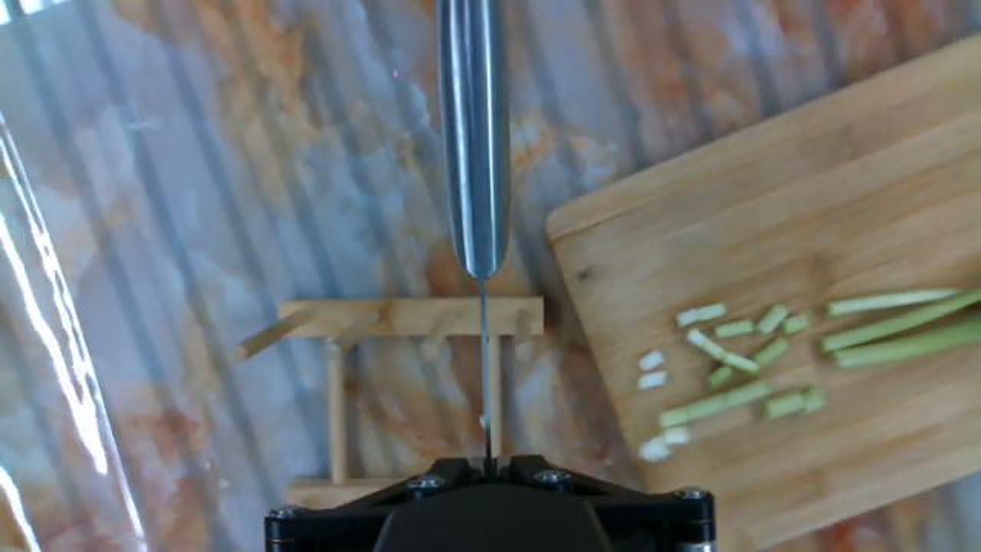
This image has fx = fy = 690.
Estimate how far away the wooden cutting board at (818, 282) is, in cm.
41.4
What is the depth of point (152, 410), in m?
0.437
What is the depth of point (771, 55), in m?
0.403
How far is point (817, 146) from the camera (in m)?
0.393
